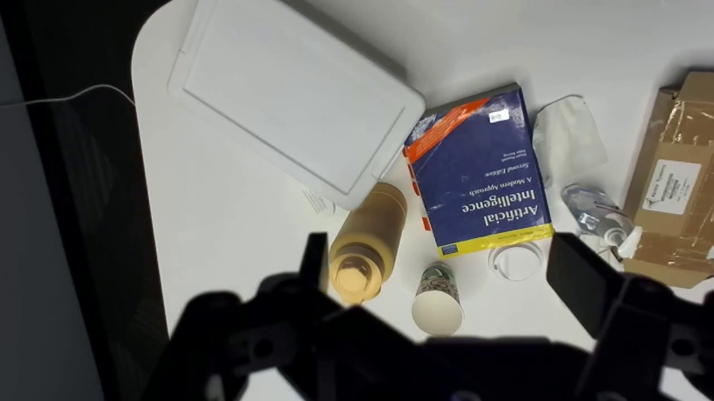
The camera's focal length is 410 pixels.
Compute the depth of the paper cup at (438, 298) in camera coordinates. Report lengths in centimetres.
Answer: The paper cup at (438, 298) sits about 64.9 centimetres away.
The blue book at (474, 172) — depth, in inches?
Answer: The blue book at (474, 172) sits about 24.9 inches away.
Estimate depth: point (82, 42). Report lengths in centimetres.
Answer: It's about 161.1 centimetres away.
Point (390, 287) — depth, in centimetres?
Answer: Around 79.0 centimetres.
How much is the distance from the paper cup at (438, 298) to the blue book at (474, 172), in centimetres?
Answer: That's roughly 20.6 centimetres.
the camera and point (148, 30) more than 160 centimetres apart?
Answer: no
